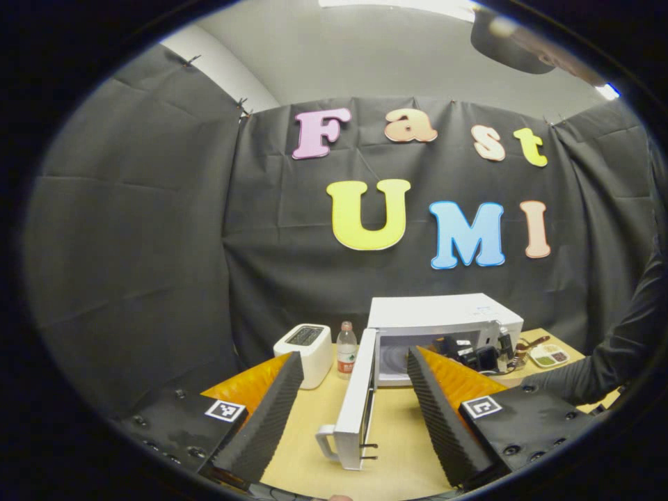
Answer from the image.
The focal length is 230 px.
camera depth of the point at (354, 371) (centimetres): 33.3
distance between the point at (406, 381) and the point at (252, 108) (centimetres): 184.3
d(the point at (395, 254), the point at (354, 371)) (centimetres): 63.8
